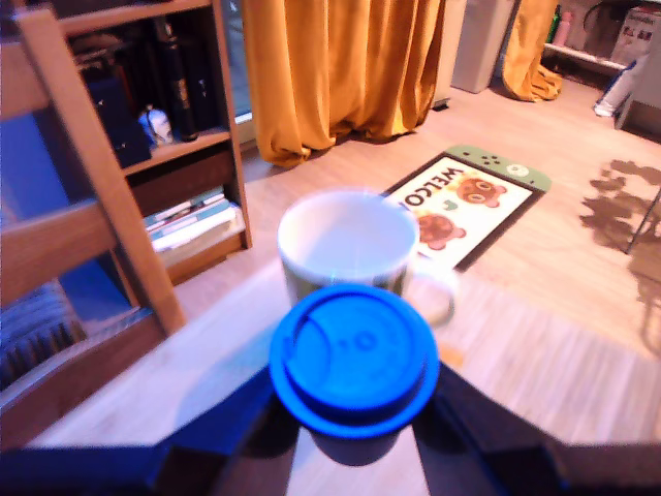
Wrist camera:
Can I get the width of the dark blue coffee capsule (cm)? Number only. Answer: 3.6
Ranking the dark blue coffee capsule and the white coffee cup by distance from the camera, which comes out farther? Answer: white coffee cup
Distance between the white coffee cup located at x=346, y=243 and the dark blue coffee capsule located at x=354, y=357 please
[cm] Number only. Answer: 22.4
